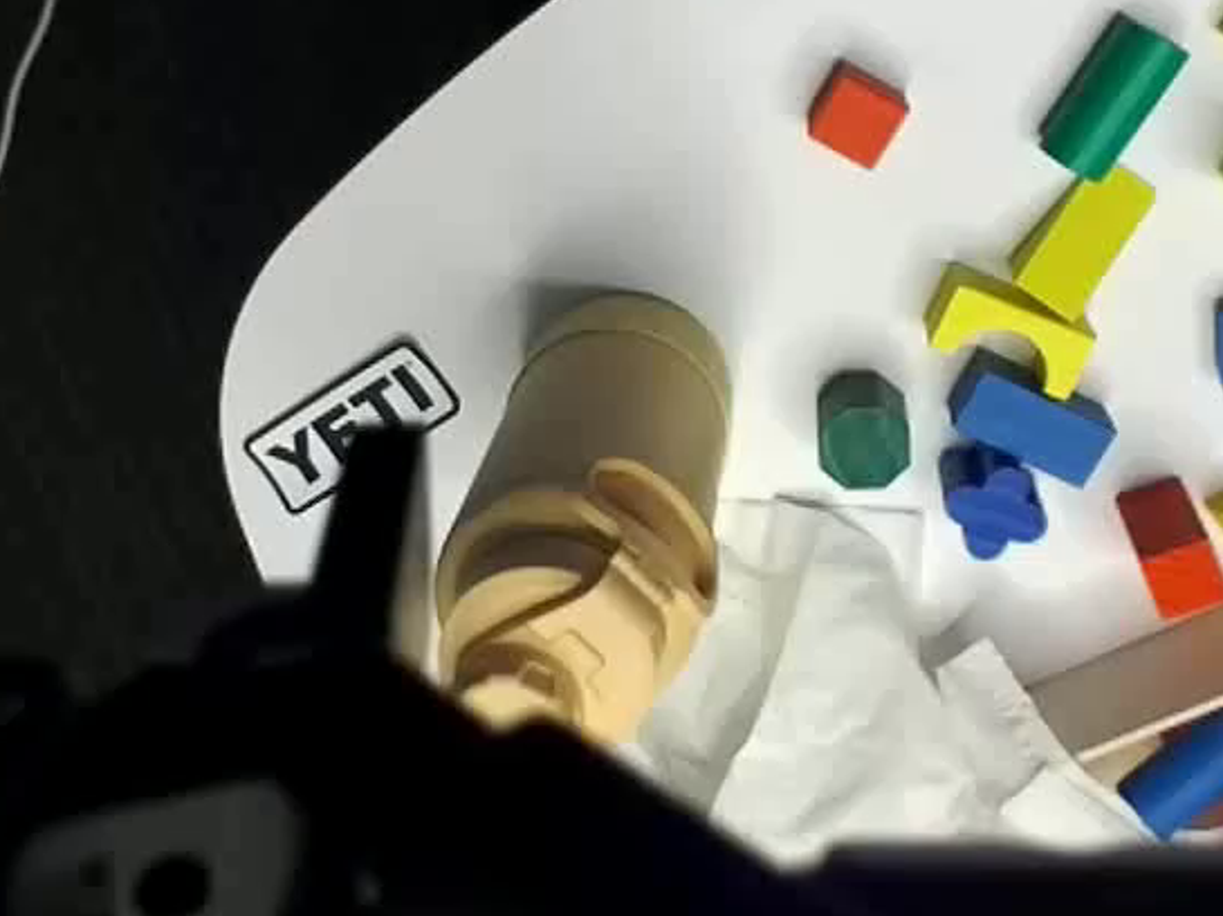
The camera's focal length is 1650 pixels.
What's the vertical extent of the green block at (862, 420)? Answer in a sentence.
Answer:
It's 1.9 inches tall.
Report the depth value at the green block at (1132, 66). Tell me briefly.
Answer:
About 24.3 inches from the camera.
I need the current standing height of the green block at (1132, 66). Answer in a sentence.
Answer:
It's 1.1 inches tall.
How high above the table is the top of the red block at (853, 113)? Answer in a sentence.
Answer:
Its top is 1.0 inches up.
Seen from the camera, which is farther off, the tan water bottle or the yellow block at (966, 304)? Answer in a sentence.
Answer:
That would be the yellow block.
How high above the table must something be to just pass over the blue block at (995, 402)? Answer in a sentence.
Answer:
Its top is 1.4 inches up.
